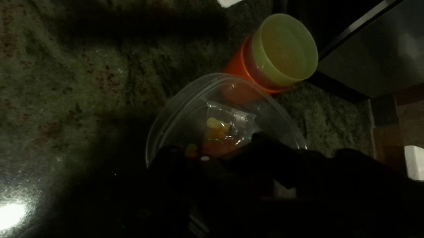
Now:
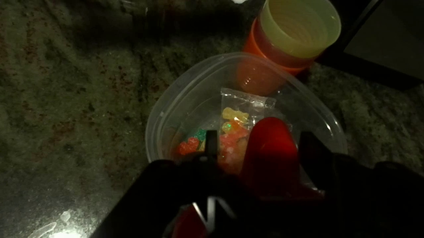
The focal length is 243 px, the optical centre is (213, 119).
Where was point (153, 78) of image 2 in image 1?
[141, 81]
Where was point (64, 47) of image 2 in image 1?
[47, 41]
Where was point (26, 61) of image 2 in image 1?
[5, 54]
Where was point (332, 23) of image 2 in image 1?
[311, 56]
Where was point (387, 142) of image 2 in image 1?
[336, 148]
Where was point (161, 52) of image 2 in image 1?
[148, 54]
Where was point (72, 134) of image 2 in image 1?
[59, 136]
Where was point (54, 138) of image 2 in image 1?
[41, 139]
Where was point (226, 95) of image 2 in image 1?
[211, 106]
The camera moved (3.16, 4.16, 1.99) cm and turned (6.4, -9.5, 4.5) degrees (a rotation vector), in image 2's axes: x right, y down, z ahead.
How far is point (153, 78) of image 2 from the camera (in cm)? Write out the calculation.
In image 1: (141, 81)
Lens distortion: small
Without the rotation = (141, 81) rotated by (-6.4, 9.5, -4.5) degrees = (182, 113)
Disparity in y = 113 - 78 = 35 px
Pixels from centre = 113 - 119 = -6 px
Depth = (focal length * move down - pixels from centre * move ahead) / disparity = (243 * 4.16 - (-6) * 1.99) / 35 = (1010.88 - (-11.94)) / 35 = 1022.82 / 35 = 29.2 cm
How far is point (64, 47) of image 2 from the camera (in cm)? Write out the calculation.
In image 1: (47, 41)
Lens distortion: small
Without the rotation = (47, 41) rotated by (-6.4, 9.5, -4.5) degrees = (100, 86)
Disparity in y = 86 - 47 = 39 px
Pixels from centre = 86 - 119 = -33 px
Depth = (focal length * move down - pixels from centre * move ahead) / disparity = (243 * 4.16 - (-33) * 1.99) / 39 = (1010.88 - (-65.67)) / 39 = 1076.55 / 39 = 27.6 cm
